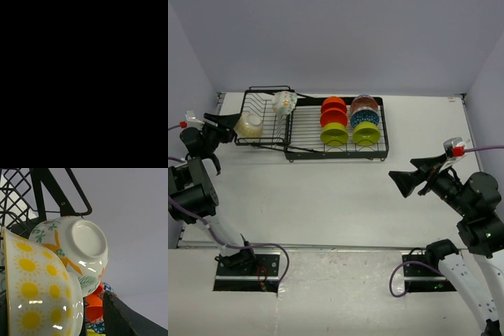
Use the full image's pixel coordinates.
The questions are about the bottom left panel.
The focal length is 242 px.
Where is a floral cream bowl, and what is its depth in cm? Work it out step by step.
Pixel: (75, 249)
Endpoints: (51, 220), (102, 273)
Apparent span = √((102 - 51)² + (273 - 220)²) = 74 px
True span ≈ 10.0 cm
Distance from the camera = focal length × true span / apparent span = 242 × 10.0 / 74 = 32.7 cm
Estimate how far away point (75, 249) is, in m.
0.299
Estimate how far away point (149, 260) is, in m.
0.804
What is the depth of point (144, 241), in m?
0.693
